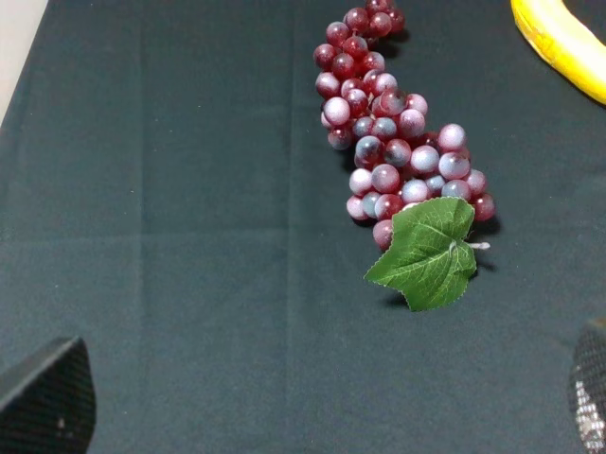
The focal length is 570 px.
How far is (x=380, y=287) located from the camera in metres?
0.373

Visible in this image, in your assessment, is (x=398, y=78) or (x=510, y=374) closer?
(x=510, y=374)

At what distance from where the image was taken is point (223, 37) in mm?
496

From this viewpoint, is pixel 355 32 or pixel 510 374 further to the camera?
pixel 355 32

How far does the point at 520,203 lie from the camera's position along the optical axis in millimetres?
405

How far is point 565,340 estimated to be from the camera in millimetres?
354

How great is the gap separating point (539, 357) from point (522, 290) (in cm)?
4.4

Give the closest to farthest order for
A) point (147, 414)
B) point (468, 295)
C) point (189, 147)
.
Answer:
point (147, 414), point (468, 295), point (189, 147)

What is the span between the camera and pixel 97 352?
354mm

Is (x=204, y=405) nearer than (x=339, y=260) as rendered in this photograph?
Yes

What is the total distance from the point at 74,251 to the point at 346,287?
0.184 metres

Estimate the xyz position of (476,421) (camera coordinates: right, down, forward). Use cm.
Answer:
(9.6, 10.9, 33.0)

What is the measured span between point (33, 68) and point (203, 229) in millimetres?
219

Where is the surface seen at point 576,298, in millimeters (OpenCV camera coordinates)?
(170, 43, 368)

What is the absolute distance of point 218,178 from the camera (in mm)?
419

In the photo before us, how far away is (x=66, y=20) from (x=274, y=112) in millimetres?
214

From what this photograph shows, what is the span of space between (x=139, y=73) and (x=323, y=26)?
0.161 meters

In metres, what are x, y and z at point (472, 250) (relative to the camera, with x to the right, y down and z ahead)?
(0.104, 0.013, 0.368)

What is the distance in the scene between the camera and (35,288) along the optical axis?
1.233ft

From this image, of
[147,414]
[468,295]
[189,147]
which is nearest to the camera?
[147,414]

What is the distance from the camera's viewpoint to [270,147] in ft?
1.423

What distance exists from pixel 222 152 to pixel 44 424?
35.2 centimetres

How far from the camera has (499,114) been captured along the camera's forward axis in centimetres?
44.7
